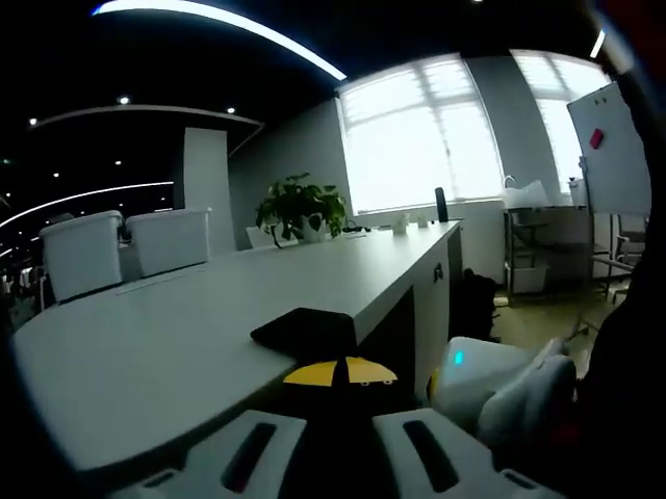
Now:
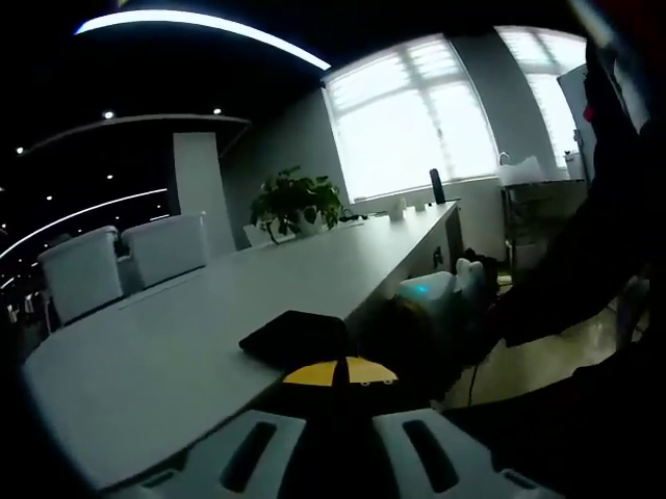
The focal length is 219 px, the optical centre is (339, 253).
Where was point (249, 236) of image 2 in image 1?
[251, 238]
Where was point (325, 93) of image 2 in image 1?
[338, 103]
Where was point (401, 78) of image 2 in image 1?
[414, 95]
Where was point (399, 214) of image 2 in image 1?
[402, 229]
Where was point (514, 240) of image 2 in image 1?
[513, 263]
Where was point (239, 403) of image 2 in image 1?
[250, 389]
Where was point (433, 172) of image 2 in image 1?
[438, 190]
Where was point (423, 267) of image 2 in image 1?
[424, 281]
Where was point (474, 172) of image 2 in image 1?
[478, 193]
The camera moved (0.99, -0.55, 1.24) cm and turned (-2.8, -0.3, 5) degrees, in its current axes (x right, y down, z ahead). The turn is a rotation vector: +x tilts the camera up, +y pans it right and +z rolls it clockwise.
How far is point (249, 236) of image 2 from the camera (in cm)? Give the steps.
Same point in image 1: (251, 238)
Lens distortion: too large to triangulate
Depth by eye: about 150.0 cm
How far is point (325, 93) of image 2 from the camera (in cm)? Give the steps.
Same point in image 1: (338, 103)
Lens distortion: too large to triangulate
Depth by eye: about 230.0 cm
